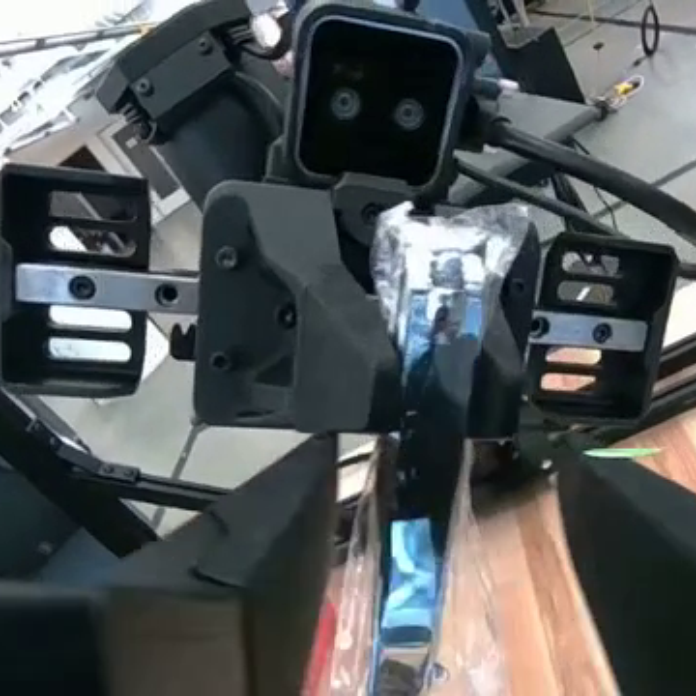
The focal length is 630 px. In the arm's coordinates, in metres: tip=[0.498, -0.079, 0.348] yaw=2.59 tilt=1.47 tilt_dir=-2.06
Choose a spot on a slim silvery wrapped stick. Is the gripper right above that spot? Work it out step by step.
Slim silvery wrapped stick: at (424, 290)
Where the gripper would land: (449, 457)
Gap right in the image ≈ 0.012 m (measured in the arm's xy plane; from this camera angle, the point appears left of the landing spot)
Gap up in the image ≈ -0.002 m
Image right, in the arm's axes = (cos(yaw), sin(yaw)) = (cos(2.59), sin(2.59)) = (-0.852, 0.524)
Image up, in the arm's axes = (-sin(yaw), cos(yaw)) = (-0.524, -0.852)
Move = gap right × image right + gap up × image up = 0.012 × (-0.852, 0.524) + (-0.002) × (-0.524, -0.852) = (-0.009, 0.008) m
Target = tip + move = (0.498, -0.079) + (-0.009, 0.008) = (0.489, -0.071) m
Distance to move = √((-0.009)² + 0.008²) = 0.012 m
Lined up (within 0.02 m)? 0.012 < 0.02, so yes
